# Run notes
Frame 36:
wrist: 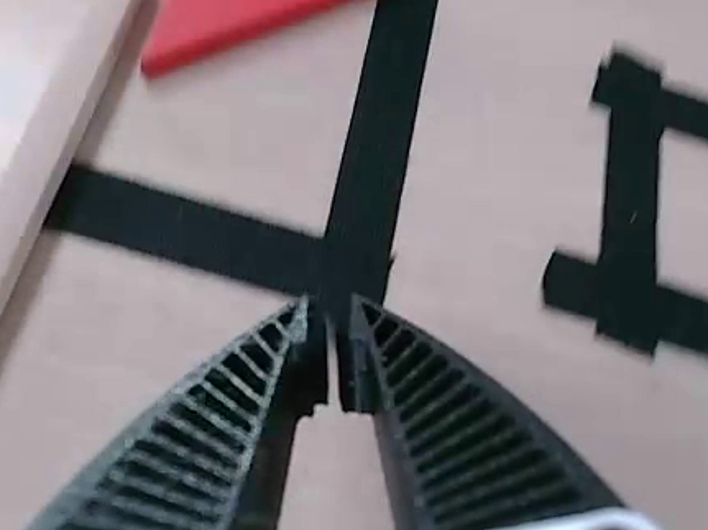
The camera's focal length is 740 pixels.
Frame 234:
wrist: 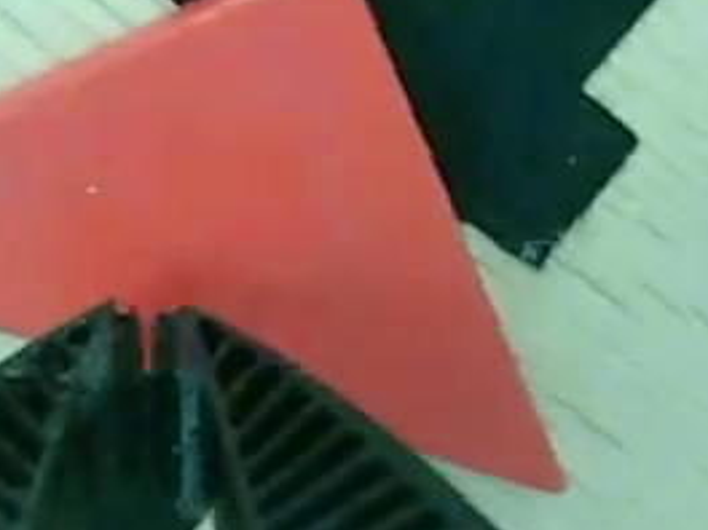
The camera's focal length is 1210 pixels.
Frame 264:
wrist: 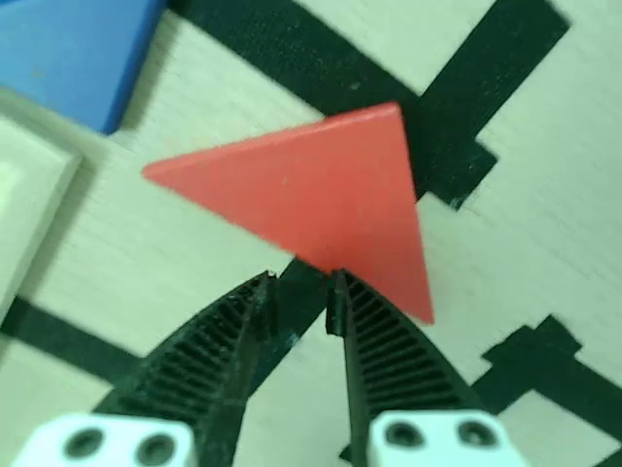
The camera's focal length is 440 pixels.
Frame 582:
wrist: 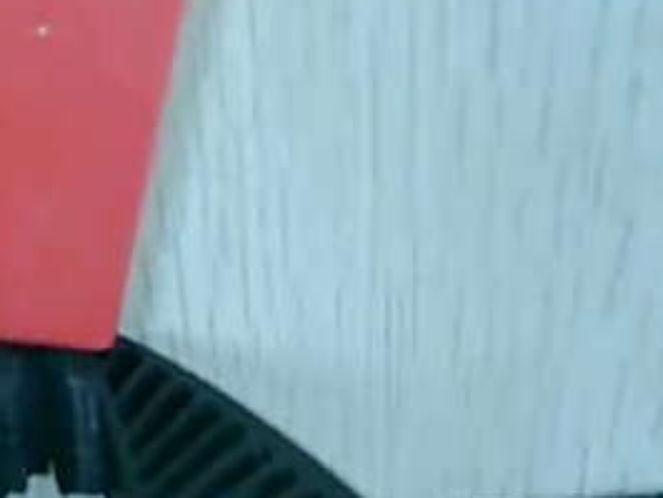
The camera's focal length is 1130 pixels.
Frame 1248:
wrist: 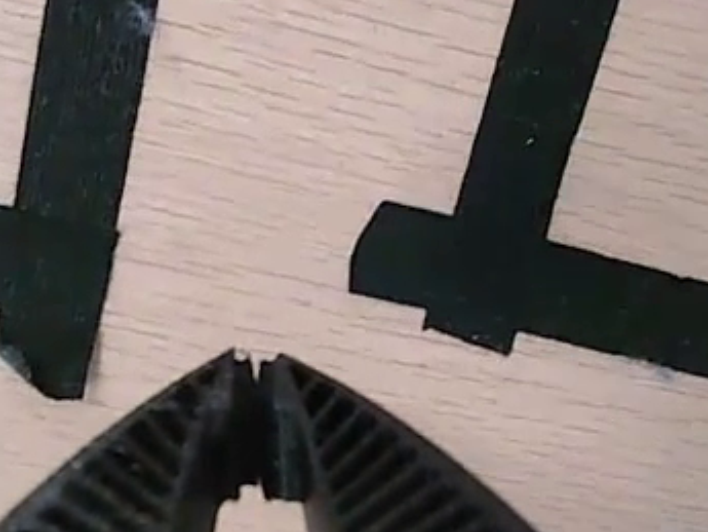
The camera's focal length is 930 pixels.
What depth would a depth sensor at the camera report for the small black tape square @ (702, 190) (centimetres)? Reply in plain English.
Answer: The distance between the lens and the small black tape square @ (702, 190) is 18.2 cm.
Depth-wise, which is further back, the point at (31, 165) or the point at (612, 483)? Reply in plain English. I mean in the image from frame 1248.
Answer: Between the point at (31, 165) and the point at (612, 483), the more distant from the lens is the point at (612, 483).
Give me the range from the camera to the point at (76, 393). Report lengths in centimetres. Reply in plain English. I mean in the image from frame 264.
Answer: The distance from the camera to the point at (76, 393) comes out to 16.0 cm.
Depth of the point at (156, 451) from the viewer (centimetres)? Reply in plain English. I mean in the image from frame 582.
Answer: Seen from the camera, the point at (156, 451) lies at a depth of 10.4 cm.
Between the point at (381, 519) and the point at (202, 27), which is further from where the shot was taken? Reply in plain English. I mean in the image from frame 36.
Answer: As for the point at (202, 27) and the point at (381, 519), the farther away is the point at (202, 27).
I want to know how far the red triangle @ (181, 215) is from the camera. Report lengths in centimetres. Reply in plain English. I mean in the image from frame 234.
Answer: The camera is separated from the red triangle @ (181, 215) by 12.8 cm.
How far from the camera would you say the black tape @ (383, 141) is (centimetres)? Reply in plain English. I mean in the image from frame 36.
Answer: The distance from the camera to the black tape @ (383, 141) is 21.3 cm.
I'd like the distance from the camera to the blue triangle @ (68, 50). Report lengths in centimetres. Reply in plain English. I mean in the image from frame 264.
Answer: The depth of the blue triangle @ (68, 50) is 10.5 cm.
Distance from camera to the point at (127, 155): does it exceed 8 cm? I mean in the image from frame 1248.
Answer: Yes
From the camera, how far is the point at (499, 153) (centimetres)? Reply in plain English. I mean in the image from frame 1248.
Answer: The point at (499, 153) has a depth from the camera of 17.5 cm.
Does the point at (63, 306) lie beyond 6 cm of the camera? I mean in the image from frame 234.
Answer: Yes
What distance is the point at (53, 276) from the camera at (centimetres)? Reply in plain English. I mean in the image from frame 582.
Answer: Measured from the camera, the point at (53, 276) is 11.2 cm away.
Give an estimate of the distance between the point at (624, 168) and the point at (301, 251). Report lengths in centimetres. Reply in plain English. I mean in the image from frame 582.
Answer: The distance from the point at (624, 168) to the point at (301, 251) is 3.3 cm.
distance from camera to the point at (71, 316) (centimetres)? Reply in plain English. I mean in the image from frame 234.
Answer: Looking through the camera, the point at (71, 316) is about 12.0 cm away.
